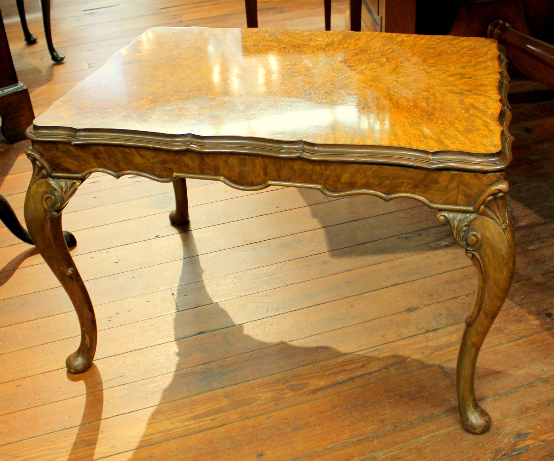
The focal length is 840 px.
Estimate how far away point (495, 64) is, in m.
1.358
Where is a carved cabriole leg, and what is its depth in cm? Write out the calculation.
Pixel: (491, 291)
Edge pixels: (468, 431), (493, 187)
Size in the image = sqrt((493 - 468)^2 + (431 - 187)^2) = 245 px
Real size ≈ 34.9 cm
Distance = focal length * real size / size in the image = 840 * 34.9 / 245 = 119.7 cm
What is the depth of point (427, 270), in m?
1.697
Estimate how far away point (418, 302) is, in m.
1.615
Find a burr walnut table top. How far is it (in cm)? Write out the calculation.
Pixel: (295, 97)
Edge pixels: (39, 117), (501, 103)
Size in the image = sqrt((501 - 39)^2 + (117 - 103)^2) = 462 px
Real size ≈ 71.2 cm
Distance = focal length * real size / size in the image = 840 * 71.2 / 462 = 129.5 cm
